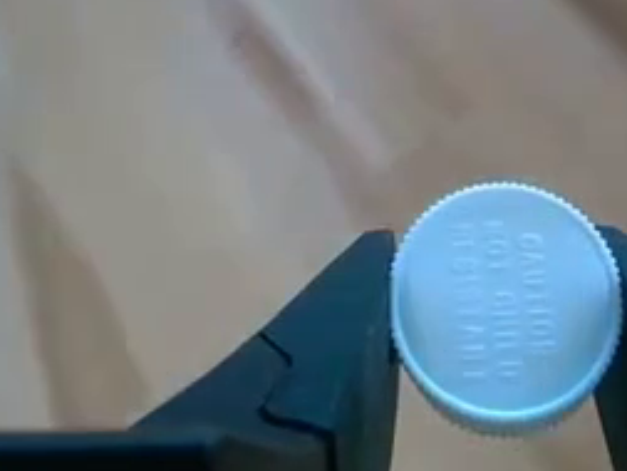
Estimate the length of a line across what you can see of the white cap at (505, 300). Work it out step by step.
Real span ~ 2.8 cm
Endpoints: (505, 182), (505, 432)
Span in pixels = 432 - 182 = 250 px
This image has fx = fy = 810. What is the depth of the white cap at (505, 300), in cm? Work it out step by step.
Depth = focal length * real span / span in pixels = 810 * 2.8 / 250 = 9.1 cm
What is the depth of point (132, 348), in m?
0.255
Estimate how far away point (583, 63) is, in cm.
26.5
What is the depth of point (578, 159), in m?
0.250
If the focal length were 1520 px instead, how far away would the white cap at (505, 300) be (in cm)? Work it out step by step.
Depth = focal length * real span / span in pixels = 1520 * 2.8 / 250 = 17.0 cm
